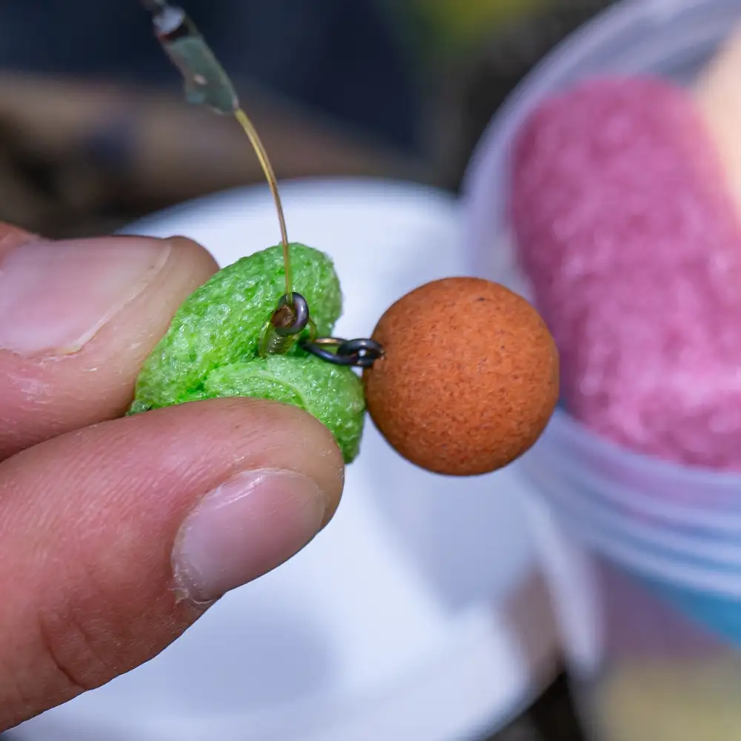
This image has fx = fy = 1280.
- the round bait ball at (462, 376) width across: 1.5 cm
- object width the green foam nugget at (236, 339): 1.5 cm
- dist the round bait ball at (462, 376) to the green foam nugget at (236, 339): 1.8 cm
